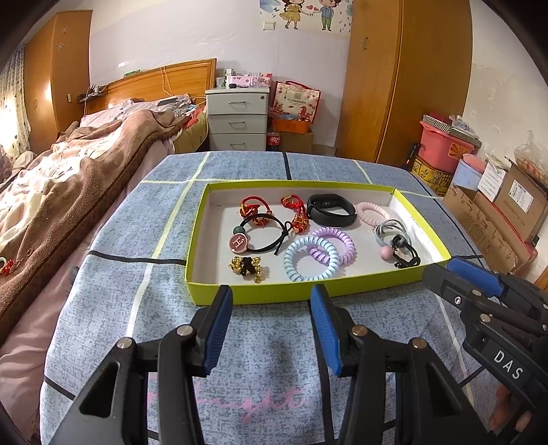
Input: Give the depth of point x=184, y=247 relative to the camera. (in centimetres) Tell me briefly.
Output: Estimated at 20.9 centimetres.
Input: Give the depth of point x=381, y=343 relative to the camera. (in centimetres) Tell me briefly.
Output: Estimated at 6.6 centimetres.
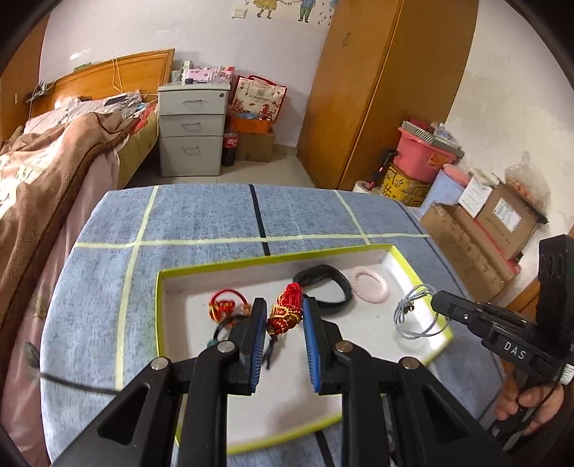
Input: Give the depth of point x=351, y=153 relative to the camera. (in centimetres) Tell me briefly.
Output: Estimated at 98.4 centimetres.
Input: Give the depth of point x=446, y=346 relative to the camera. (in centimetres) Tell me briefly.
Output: Estimated at 20.4 centimetres.
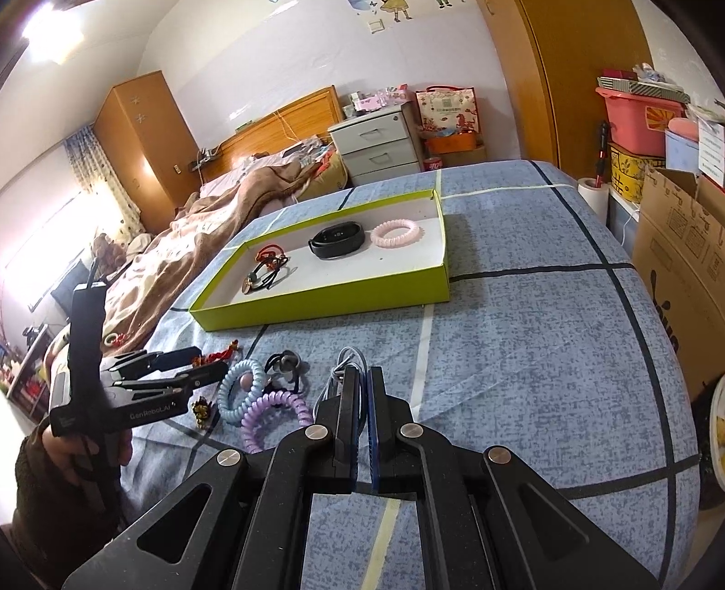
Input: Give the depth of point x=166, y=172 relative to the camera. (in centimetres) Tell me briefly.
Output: Estimated at 177.0 centimetres.
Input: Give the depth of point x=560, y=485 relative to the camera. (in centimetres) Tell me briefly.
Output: Estimated at 8.4 centimetres.
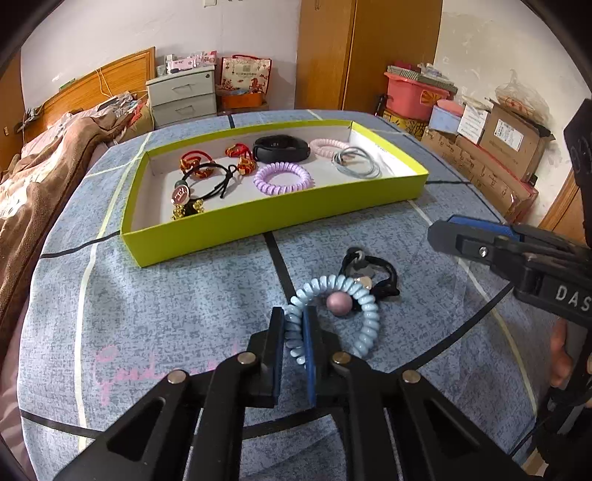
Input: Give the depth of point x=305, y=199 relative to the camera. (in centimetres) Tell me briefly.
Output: Estimated at 15.6 centimetres.
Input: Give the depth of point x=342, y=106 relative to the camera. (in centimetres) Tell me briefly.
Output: Estimated at 93.3 centimetres.
